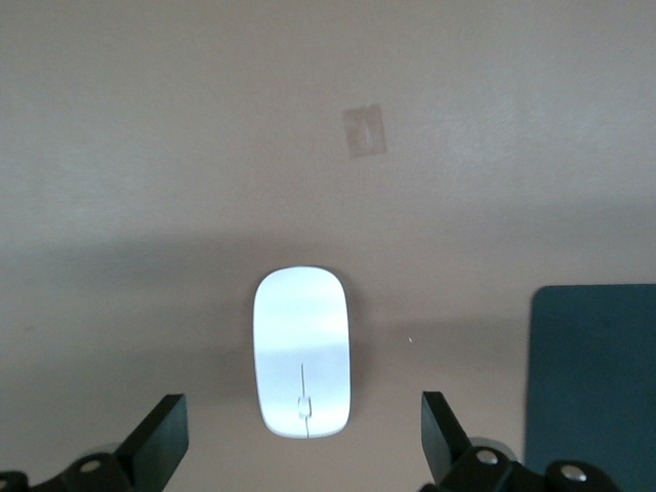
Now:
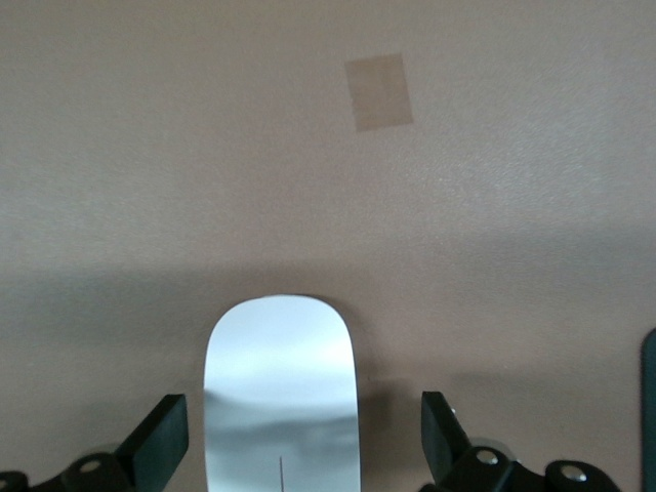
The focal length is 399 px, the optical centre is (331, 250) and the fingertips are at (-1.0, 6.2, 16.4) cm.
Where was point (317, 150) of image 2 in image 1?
[322, 170]
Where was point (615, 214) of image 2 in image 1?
[519, 211]
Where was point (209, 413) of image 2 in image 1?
[257, 347]
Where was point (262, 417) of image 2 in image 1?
[290, 344]
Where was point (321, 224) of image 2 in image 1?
[325, 219]
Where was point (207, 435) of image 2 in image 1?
[257, 359]
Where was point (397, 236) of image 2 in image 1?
[376, 227]
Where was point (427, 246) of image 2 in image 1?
[396, 233]
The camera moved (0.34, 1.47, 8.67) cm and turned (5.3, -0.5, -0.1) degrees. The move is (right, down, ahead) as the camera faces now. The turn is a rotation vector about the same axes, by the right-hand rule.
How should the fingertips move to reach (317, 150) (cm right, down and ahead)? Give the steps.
In image 1: (322, 170)
Lens distortion: small
Corrected for the turn = (322, 170) rotated by (-5.3, 0.5, 0.1) degrees = (326, 208)
Disparity in y = 208 - 150 = 58 px
Pixels from centre = 208 - 250 = -42 px
Depth = (focal length · move down - pixels from centre · move ahead) / disparity = (399 · 1.47 - (-42) · 8.67) / 58 = (586.53 - (-364.14)) / 58 = 950.67 / 58 = 16.4 cm
Right of the camera = (x - centre x) · depth / focal length = (317 - 331) · 16.4 / 399 = -0.6 cm
Down from the camera = (y - centre y) · depth / focal length = (150 - 250) · 16.4 / 399 = -4.1 cm
From the fingertips = (right, down, depth) - fingertips = (-0.6, -4.1, 16.4) - (-1.0, 6.2, 16.4) = (0.4, -10.3, 0.0) cm
Would the fingertips close on that exact spot? no
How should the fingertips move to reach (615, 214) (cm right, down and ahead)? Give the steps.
In image 1: (519, 211)
Lens distortion: small
Corrected for the turn = (519, 211) rotated by (-5.3, 0.5, 0.1) degrees = (522, 248)
Disparity in x = 522 - 615 = -93 px
Pixels from centre = 522 - 331 = 191 px
Depth = (focal length · move right - pixels from centre · move ahead) / disparity = (399 · 0.34 - 191 · 8.67) / (-93) = (135.66 - 1655.97) / (-93) = -1520.31 / (-93) = 16.3 cm
Right of the camera ≈ 11.8 cm
Down from the camera ≈ -1.5 cm
From the fingertips = (right, down, depth) - fingertips = (11.8, -1.5, 16.3) - (-1.0, 6.2, 16.4) = (12.8, -7.7, -0.1) cm
Would the fingertips close on that exact spot? no
